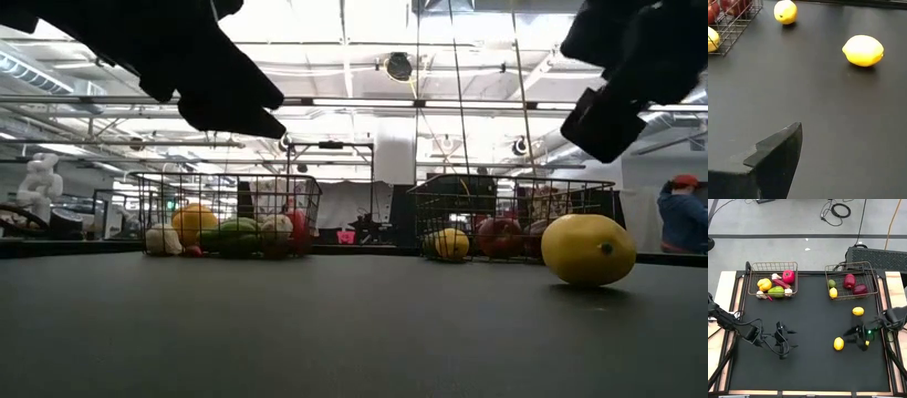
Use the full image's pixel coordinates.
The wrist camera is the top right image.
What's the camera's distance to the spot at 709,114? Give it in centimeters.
Measured from the camera, the spot at 709,114 is 28.4 centimeters away.
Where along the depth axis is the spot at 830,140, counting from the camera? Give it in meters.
From the lens, the spot at 830,140 is about 0.231 meters away.
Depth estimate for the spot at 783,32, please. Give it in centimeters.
The range from the camera to the spot at 783,32 is 42.8 centimeters.
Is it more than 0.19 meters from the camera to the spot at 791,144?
No.
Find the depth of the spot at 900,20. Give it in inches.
Measured from the camera, the spot at 900,20 is 16.9 inches away.
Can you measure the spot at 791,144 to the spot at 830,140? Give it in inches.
The segment joining the spot at 791,144 and the spot at 830,140 has a length of 5.9 inches.
